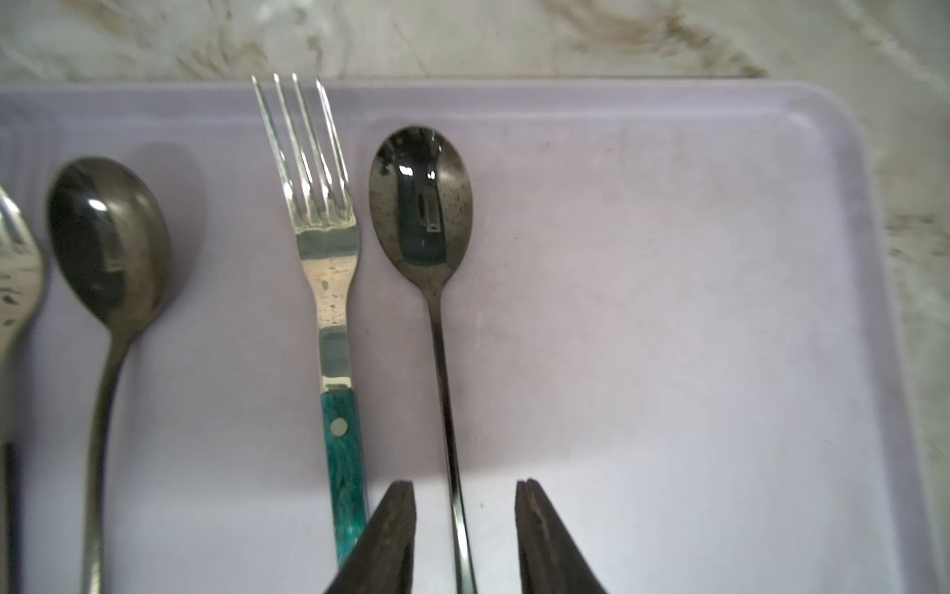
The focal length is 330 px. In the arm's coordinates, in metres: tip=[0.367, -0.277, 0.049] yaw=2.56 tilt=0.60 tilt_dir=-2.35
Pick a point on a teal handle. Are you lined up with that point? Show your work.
Teal handle: at (338, 401)
Spot straight below the gripper: (459, 454)
Gap right in the picture ≈ -0.046 m
Gap up in the picture ≈ 0.020 m
Picture right, in the arm's axes = (cos(yaw), sin(yaw)) = (cos(2.56), sin(2.56)) = (-0.836, 0.549)
Picture up, in the arm's axes = (-sin(yaw), cos(yaw)) = (-0.549, -0.836)
Move = gap right × picture right + gap up × picture up = -0.046 × (-0.836, 0.549) + 0.020 × (-0.549, -0.836) = (0.027, -0.042) m
Goal = tip + move = (0.367, -0.277) + (0.027, -0.042) = (0.394, -0.319) m
Length of the move = √(0.027² + (-0.042)²) = 0.050 m
Lined up (within 0.02 m)? 0.050 ≥ 0.02, so no
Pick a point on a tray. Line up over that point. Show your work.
Tray: at (674, 362)
Spot straight below the gripper: (459, 454)
Gap right in the picture ≈ 0.092 m
Gap up in the picture ≈ 0.032 m
Picture right, in the arm's axes = (cos(yaw), sin(yaw)) = (cos(2.56), sin(2.56)) = (-0.836, 0.549)
Picture up, in the arm's axes = (-sin(yaw), cos(yaw)) = (-0.549, -0.836)
Move = gap right × picture right + gap up × picture up = 0.092 × (-0.836, 0.549) + 0.032 × (-0.549, -0.836) = (-0.094, 0.024) m
Goal = tip + move = (0.367, -0.277) + (-0.094, 0.024) = (0.273, -0.253) m
Length of the move = √((-0.094)² + 0.024²) = 0.097 m
Lined up already (within 0.02 m)? 0.097 ≥ 0.02, so no
